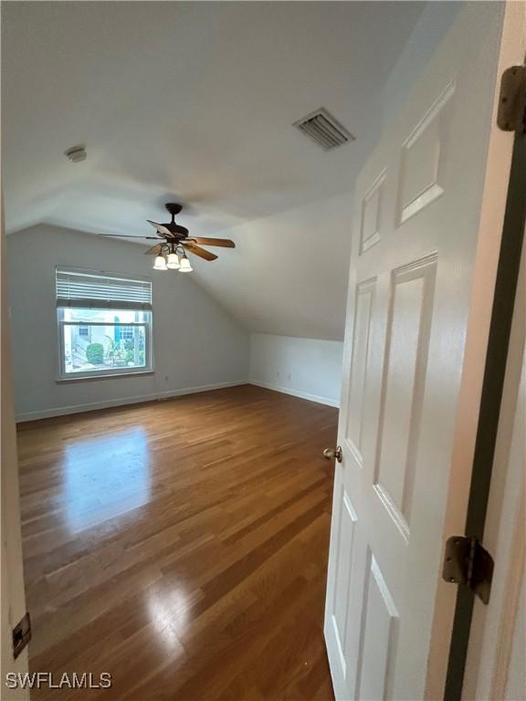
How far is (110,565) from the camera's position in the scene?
1644 millimetres

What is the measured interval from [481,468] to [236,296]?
186 inches

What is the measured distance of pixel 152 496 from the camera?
2.28m

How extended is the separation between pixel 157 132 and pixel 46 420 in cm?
375

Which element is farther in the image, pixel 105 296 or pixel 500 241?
pixel 105 296

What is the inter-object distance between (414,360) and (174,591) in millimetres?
1714

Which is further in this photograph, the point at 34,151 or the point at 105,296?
the point at 105,296

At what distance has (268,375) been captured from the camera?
5.97 meters

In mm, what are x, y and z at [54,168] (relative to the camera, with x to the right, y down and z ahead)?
(-1253, -1094, 1705)

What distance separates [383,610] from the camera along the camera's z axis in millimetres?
709

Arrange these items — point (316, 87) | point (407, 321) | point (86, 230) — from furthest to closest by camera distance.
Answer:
1. point (86, 230)
2. point (316, 87)
3. point (407, 321)

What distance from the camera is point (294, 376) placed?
5484mm

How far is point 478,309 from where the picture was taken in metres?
0.43

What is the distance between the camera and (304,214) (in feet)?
8.86

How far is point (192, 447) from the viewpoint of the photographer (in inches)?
124

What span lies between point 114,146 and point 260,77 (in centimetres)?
102

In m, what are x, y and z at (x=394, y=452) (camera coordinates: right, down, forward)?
(0.32, 0.25, 0.69)

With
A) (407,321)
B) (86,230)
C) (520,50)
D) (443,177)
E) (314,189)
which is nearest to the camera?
(520,50)

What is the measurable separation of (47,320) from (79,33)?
3.63 m

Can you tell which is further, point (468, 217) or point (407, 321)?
point (407, 321)

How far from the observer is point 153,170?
2.08 m

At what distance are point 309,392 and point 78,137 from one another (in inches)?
181

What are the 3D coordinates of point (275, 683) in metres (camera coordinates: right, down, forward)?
(0.05, 1.33, 1.13)
